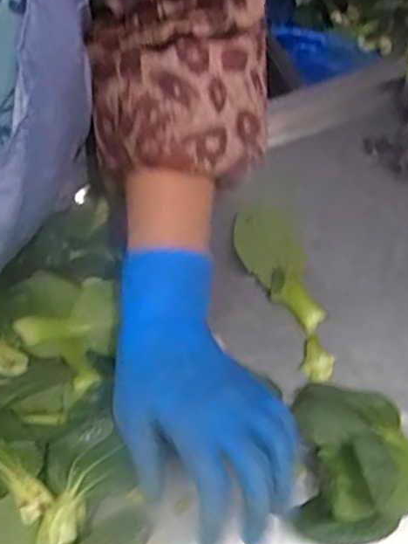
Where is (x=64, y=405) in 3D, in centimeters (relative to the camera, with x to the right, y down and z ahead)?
(-9.3, 9.0, 39.0)

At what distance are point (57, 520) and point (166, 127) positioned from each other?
24.5 cm

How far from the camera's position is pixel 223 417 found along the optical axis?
33.3 cm

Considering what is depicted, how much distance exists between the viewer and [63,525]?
35.5 cm

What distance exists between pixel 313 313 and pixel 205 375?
0.14 m

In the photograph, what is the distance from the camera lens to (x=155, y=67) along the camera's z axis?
0.36 m

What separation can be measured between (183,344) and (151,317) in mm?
25

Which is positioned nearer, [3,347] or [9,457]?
[9,457]

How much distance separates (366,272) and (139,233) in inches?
7.65

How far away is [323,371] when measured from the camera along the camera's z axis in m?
0.43

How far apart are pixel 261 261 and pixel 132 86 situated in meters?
0.17

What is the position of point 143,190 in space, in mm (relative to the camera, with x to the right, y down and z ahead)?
(-37, -47, 383)

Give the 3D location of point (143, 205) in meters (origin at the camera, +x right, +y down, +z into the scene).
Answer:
(-0.037, -0.038, 0.385)

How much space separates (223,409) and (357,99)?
36.2 centimetres

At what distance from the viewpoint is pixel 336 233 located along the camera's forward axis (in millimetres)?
494

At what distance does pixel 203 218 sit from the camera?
399 millimetres

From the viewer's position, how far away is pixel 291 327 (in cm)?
45.5

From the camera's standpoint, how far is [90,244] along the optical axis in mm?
471

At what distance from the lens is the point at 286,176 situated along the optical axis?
0.51 metres
